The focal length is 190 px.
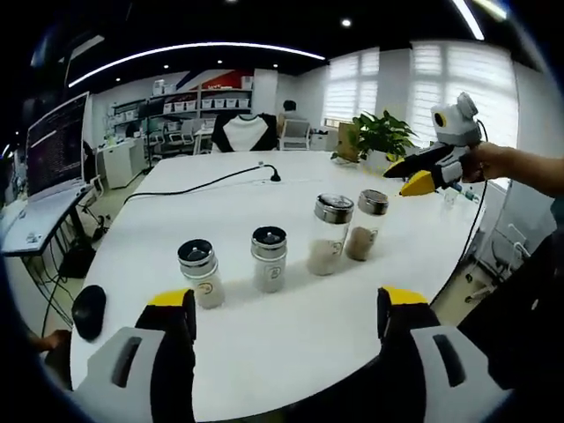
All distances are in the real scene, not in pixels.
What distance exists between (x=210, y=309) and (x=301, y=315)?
123mm

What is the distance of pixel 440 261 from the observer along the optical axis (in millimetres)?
309

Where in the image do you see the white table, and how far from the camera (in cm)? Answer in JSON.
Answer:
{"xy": [264, 352], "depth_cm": 16.4}

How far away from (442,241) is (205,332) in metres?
0.58

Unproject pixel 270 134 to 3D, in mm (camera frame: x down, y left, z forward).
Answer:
(-524, 120, 1214)

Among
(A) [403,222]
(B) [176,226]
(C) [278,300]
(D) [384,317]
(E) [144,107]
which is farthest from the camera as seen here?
(E) [144,107]

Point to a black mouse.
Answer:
[88,310]

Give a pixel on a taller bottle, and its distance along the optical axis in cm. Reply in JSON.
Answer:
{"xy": [330, 233], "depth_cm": 24.8}

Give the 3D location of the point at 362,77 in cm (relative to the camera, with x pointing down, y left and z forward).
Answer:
(-244.5, -138.2, 259.9)

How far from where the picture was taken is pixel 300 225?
41.8 centimetres

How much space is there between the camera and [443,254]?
331 millimetres

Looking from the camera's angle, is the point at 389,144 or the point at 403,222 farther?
the point at 389,144

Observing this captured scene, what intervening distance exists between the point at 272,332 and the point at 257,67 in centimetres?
568.4

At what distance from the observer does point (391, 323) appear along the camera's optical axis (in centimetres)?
6.3

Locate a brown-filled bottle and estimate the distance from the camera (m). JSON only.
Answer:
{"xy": [366, 225], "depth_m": 0.288}

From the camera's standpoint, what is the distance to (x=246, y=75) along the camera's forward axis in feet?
13.34

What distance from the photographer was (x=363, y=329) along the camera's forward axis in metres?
0.19

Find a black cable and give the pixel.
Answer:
(211, 183)

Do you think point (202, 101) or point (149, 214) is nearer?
point (149, 214)

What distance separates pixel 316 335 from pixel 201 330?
14.3cm

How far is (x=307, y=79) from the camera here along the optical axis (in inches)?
167.50

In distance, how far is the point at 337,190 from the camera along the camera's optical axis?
2.082 feet

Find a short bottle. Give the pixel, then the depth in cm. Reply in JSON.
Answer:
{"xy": [197, 273], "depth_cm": 17.5}
